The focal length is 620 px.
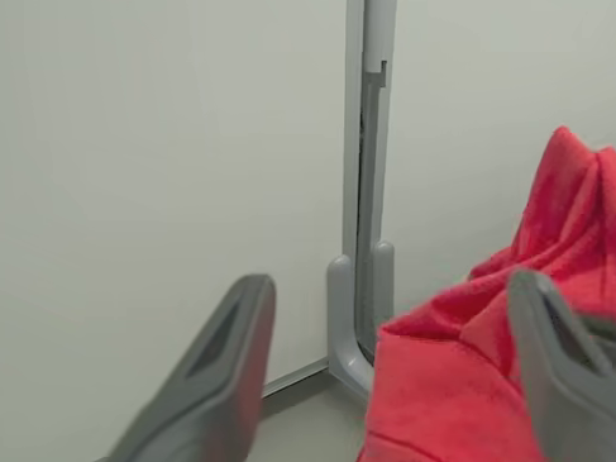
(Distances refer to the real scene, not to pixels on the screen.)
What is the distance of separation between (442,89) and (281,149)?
264 millimetres

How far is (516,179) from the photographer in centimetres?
100.7

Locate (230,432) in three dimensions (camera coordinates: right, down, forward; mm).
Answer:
(-10, 27, 86)

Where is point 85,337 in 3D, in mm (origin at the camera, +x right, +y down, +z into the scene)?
(-234, 114, 698)

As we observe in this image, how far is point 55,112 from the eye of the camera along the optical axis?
0.61 m

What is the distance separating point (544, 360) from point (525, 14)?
925 millimetres

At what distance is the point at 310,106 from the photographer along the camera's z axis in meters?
0.76

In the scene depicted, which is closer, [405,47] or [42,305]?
[42,305]

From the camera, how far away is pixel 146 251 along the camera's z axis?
704 mm

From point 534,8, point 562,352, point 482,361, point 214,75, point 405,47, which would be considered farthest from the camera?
point 534,8

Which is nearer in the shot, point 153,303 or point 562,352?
point 562,352

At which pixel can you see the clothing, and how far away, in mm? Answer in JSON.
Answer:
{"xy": [614, 227], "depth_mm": 159}

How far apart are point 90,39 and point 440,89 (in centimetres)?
46.3

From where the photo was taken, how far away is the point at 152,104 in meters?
0.65

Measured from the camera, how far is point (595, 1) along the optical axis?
95.1 cm

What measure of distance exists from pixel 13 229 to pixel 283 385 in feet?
1.38

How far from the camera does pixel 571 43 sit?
3.137 ft

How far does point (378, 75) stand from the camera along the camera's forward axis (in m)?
0.80
